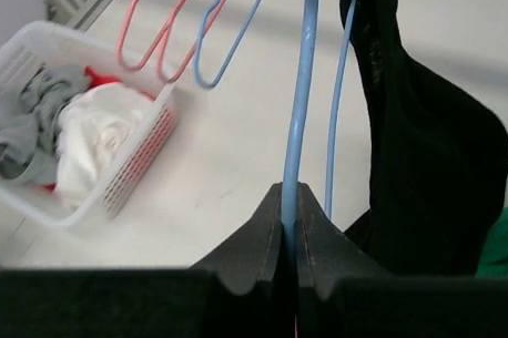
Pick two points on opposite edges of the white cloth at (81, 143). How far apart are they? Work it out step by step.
Actual size ≈ 16.0 cm
Opposite edges: (56, 179), (122, 86)
Size in pixels = √((122 - 56)² + (179 - 86)²) = 114 px
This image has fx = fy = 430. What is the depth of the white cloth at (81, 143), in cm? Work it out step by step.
Distance = focal length × actual size / size in pixels = 430 × 16.0 / 114 = 60.4 cm
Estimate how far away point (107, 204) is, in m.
0.587
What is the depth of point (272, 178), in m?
0.607
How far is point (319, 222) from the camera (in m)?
0.105
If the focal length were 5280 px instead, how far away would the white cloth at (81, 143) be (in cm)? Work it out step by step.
Distance = focal length × actual size / size in pixels = 5280 × 16.0 / 114 = 741.1 cm
